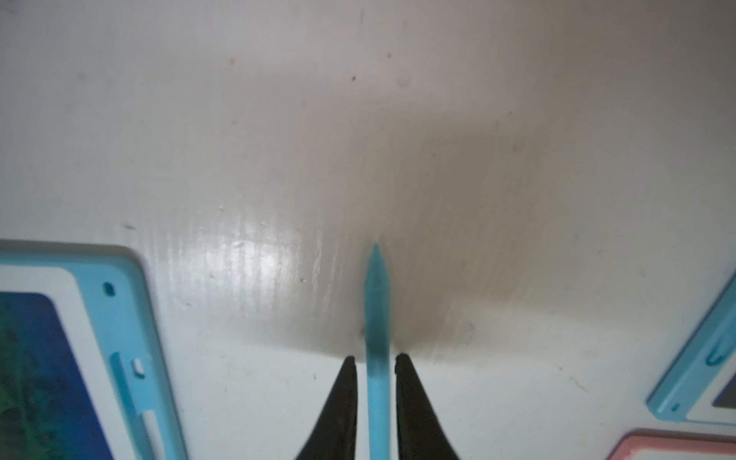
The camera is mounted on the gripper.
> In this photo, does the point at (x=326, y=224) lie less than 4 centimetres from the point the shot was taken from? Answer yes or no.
no
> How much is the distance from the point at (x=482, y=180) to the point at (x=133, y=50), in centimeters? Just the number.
10.8
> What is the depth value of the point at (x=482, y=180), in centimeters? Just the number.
8.9
